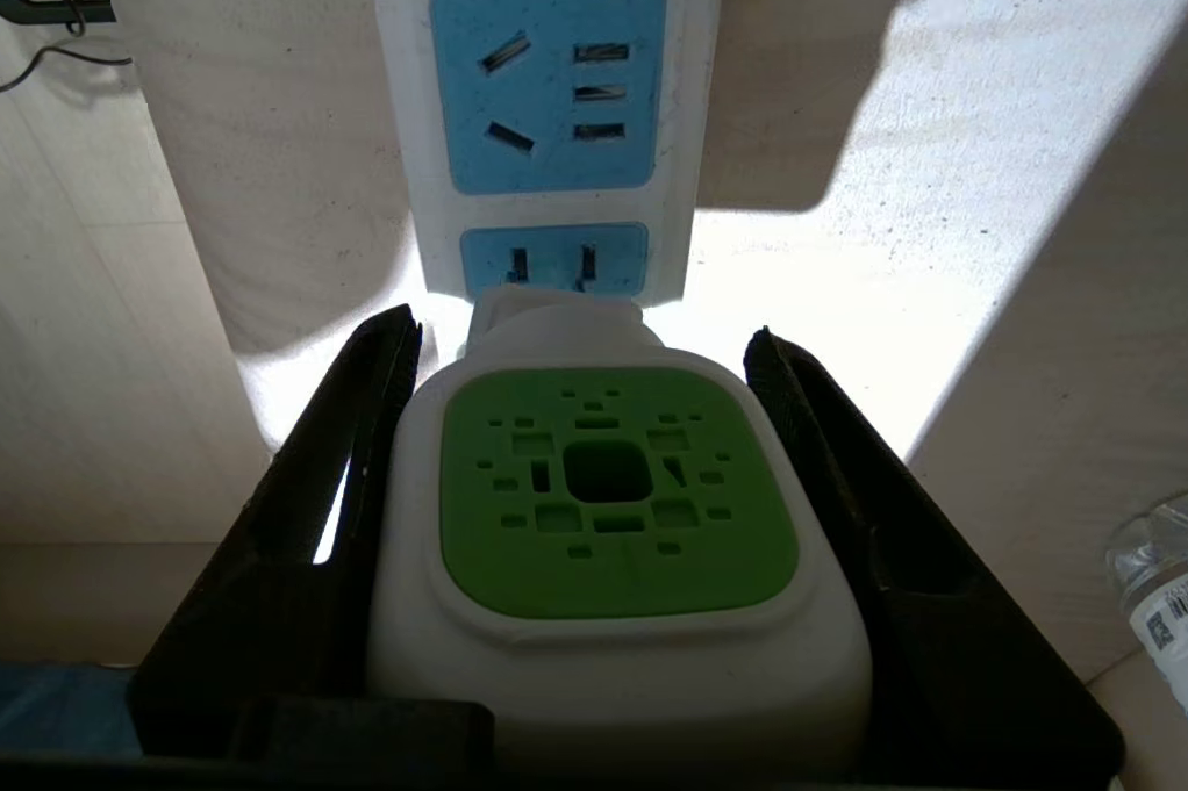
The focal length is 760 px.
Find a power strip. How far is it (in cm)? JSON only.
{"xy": [552, 45], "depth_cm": 11.7}
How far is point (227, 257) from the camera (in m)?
0.19
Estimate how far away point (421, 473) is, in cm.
8.3
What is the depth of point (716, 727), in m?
0.07
